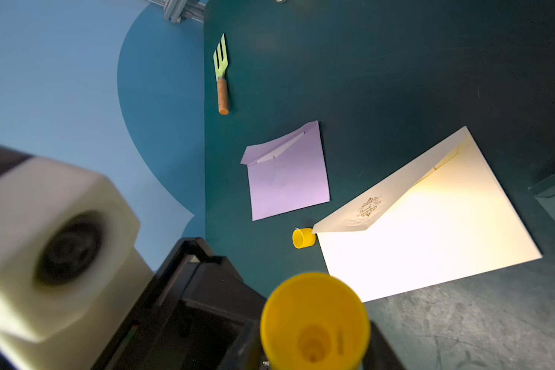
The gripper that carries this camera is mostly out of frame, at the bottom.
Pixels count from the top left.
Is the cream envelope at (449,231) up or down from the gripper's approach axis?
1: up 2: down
2
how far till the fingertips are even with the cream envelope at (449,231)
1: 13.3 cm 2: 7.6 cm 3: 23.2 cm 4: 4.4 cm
1
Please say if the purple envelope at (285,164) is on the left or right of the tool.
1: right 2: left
2
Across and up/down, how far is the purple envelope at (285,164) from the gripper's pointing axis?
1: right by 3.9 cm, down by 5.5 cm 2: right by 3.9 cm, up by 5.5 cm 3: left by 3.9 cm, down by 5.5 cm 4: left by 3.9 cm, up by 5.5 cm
3
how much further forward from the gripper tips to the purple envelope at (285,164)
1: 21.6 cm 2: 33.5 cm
2
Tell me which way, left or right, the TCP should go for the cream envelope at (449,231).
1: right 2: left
1
